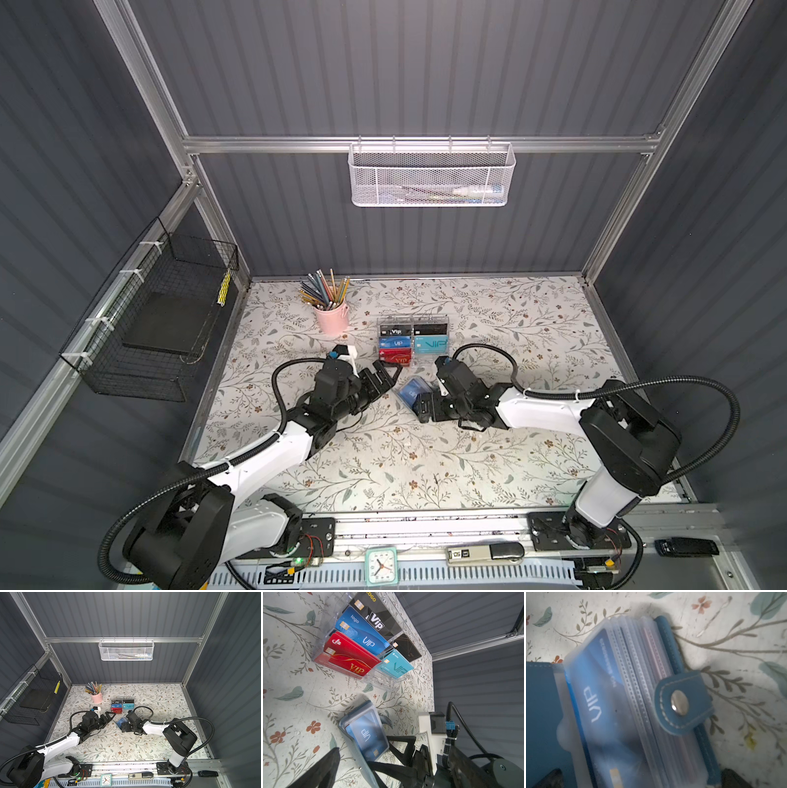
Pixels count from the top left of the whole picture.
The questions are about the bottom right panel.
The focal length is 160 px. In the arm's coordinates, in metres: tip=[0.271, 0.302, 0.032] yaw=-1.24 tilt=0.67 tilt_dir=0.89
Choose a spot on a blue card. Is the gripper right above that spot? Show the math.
Blue card: pixel (600, 706)
Where the gripper would land: (641, 778)
Offset right in the picture ≈ -0.020 m
Offset up in the picture ≈ 0.040 m
Picture right, in the arm's axes = (cos(yaw), sin(yaw)) = (cos(-1.24), sin(-1.24)) = (0.325, -0.946)
Picture up, in the arm's axes = (-sin(yaw), cos(yaw)) = (0.946, 0.325)
Move = offset right × picture right + offset up × picture up = -0.020 × (0.325, -0.946) + 0.040 × (0.946, 0.325) = (0.031, 0.032) m
Target = tip + move = (0.271, 0.302) + (0.031, 0.032) = (0.302, 0.334) m
Distance to move = √(0.031² + 0.032²) = 0.045 m
Lined up (within 0.02 m)? 0.045 ≥ 0.02, so no
